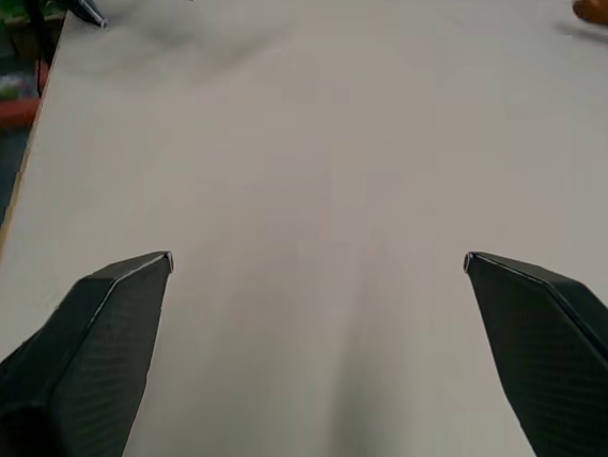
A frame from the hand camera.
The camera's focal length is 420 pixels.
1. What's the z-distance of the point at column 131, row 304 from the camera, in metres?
Approx. 0.08 m
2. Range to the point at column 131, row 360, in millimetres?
Approx. 77 mm
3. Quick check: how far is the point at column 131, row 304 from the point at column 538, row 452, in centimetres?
Approx. 8 cm
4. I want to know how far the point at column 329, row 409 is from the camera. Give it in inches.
Approx. 6 in
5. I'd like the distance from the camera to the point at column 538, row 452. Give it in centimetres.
Approx. 7 cm
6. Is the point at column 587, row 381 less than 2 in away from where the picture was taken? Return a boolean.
False
